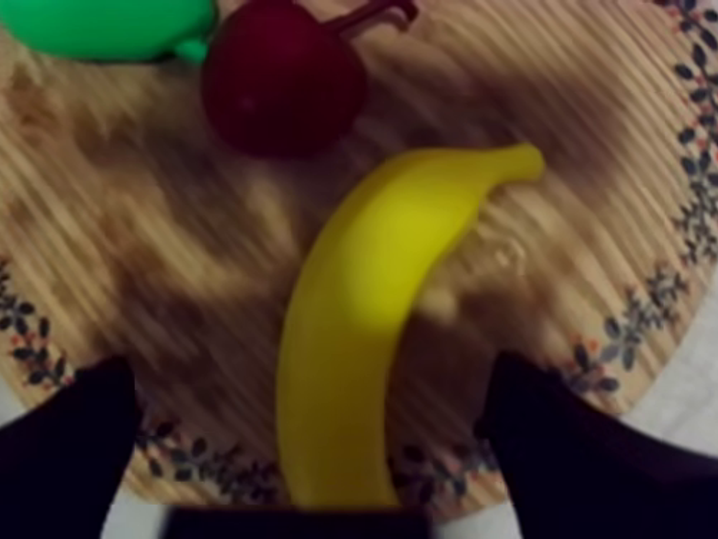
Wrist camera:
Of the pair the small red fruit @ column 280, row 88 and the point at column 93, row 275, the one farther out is the point at column 93, row 275.
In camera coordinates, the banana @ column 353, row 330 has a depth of 0.140 metres.
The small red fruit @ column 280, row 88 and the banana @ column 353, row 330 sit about 0.065 metres from each other.
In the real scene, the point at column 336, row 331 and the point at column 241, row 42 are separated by 0.078 metres, point to point.
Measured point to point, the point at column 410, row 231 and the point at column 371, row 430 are 0.053 metres apart.
